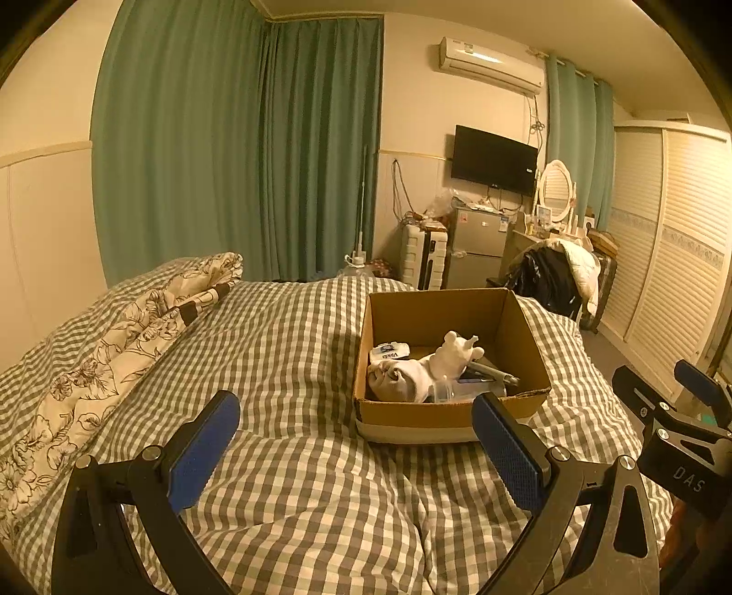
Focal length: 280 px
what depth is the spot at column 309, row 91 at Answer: About 166.4 centimeters
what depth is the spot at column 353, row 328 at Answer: About 44.9 centimeters
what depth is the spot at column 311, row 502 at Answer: About 20.4 centimeters
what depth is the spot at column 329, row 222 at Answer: About 212.7 centimeters
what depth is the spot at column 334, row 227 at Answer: About 216.2 centimeters
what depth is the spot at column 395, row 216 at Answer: About 205.7 centimeters
